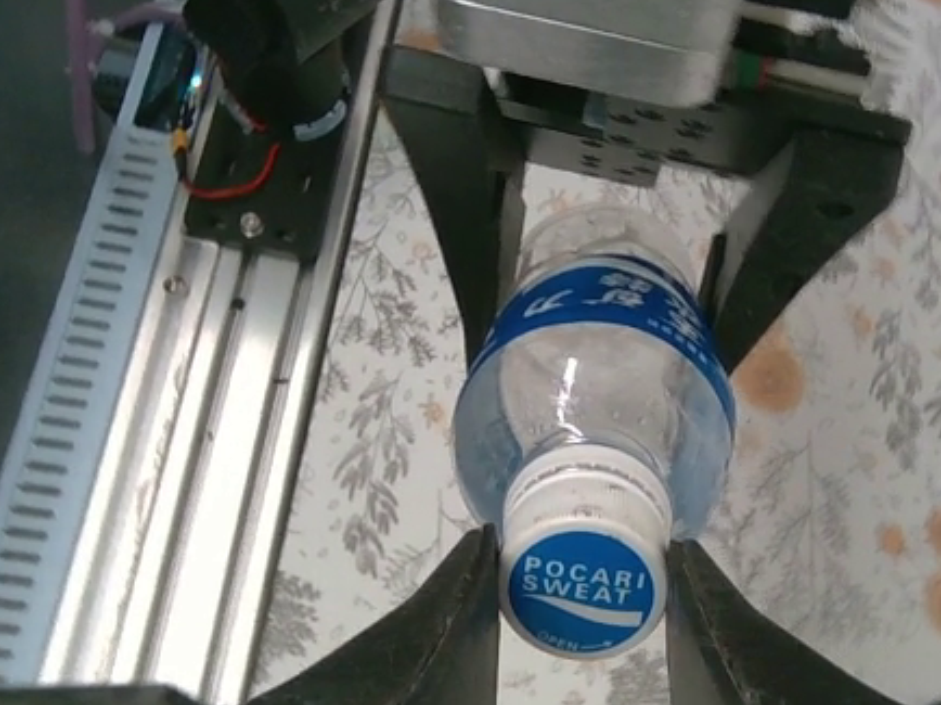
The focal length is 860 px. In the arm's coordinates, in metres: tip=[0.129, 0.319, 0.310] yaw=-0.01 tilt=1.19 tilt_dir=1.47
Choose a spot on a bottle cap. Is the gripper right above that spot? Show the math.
Bottle cap: pixel (582, 565)
Where the gripper would land: (588, 555)
Gap right in the picture: about -0.003 m
Gap up in the picture: about -0.003 m
Picture right, in the arm's axes = (cos(yaw), sin(yaw)) = (cos(-0.01), sin(-0.01)) = (1.000, -0.010)
Picture up, in the arm's axes = (-sin(yaw), cos(yaw)) = (0.010, 1.000)
Move = gap right * picture right + gap up * picture up = -0.003 * (1.000, -0.010) + (-0.003) * (0.010, 1.000) = (-0.003, -0.003) m
Goal = tip + move = (0.129, 0.319) + (-0.003, -0.003) = (0.126, 0.316) m
Length of the move = sqrt((-0.003)^2 + (-0.003)^2) = 0.004 m
Lined up (within 0.02 m)? 0.004 < 0.02, so yes
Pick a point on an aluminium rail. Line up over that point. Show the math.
Aluminium rail: pixel (139, 428)
Where the gripper would land: (588, 555)
Gap right in the picture: about -0.166 m
Gap up in the picture: about 0.110 m
Picture right, in the arm's axes = (cos(yaw), sin(yaw)) = (cos(-0.01), sin(-0.01)) = (1.000, -0.010)
Picture up, in the arm's axes = (-sin(yaw), cos(yaw)) = (0.010, 1.000)
Move = gap right * picture right + gap up * picture up = -0.166 * (1.000, -0.010) + 0.110 * (0.010, 1.000) = (-0.165, 0.112) m
Goal = tip + move = (0.129, 0.319) + (-0.165, 0.112) = (-0.036, 0.431) m
Length of the move = sqrt((-0.165)^2 + 0.112^2) = 0.199 m
Lined up already (within 0.02 m)? 0.199 >= 0.02, so no
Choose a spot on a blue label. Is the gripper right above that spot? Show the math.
Blue label: pixel (599, 300)
Where the gripper would land: (588, 555)
Gap right in the picture: about 0.005 m
Gap up in the picture: about 0.057 m
Picture right, in the arm's axes = (cos(yaw), sin(yaw)) = (cos(-0.01), sin(-0.01)) = (1.000, -0.010)
Picture up, in the arm's axes = (-sin(yaw), cos(yaw)) = (0.010, 1.000)
Move = gap right * picture right + gap up * picture up = 0.005 * (1.000, -0.010) + 0.057 * (0.010, 1.000) = (0.006, 0.057) m
Goal = tip + move = (0.129, 0.319) + (0.006, 0.057) = (0.135, 0.376) m
Length of the move = sqrt(0.006^2 + 0.057^2) = 0.057 m
Lined up (within 0.02 m)? 0.057 >= 0.02, so no
